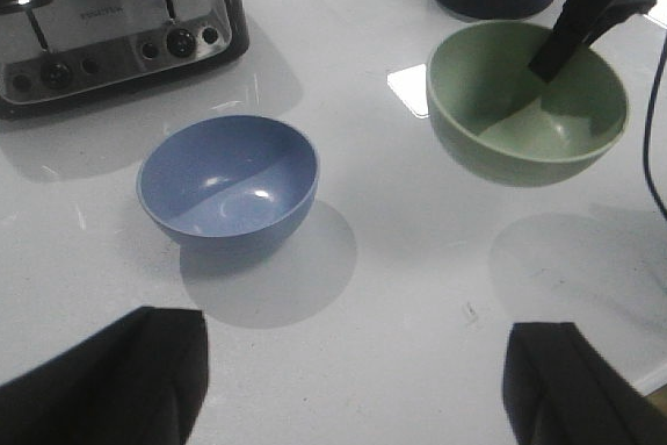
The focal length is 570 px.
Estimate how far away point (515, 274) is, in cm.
43.5
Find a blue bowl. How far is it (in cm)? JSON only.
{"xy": [230, 184], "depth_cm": 48.5}
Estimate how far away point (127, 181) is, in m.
0.503
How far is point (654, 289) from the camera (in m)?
0.426
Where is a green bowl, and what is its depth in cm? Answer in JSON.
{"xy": [523, 131], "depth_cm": 42.0}
